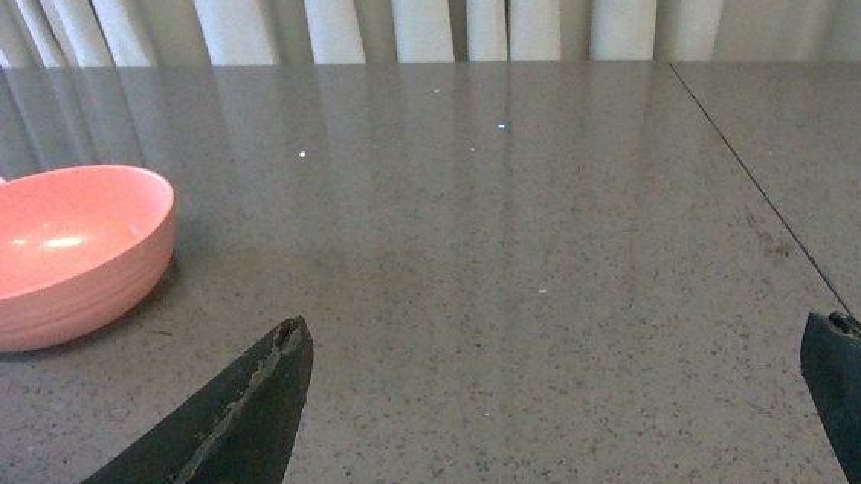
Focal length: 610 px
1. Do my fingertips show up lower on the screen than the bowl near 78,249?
Yes.
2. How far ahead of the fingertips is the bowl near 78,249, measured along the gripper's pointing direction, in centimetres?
23.5 centimetres forward.
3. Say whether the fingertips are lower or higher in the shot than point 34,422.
The fingertips are higher in the shot.
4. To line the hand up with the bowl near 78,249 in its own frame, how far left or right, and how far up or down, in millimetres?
Shift 268 millimetres left and 152 millimetres down.
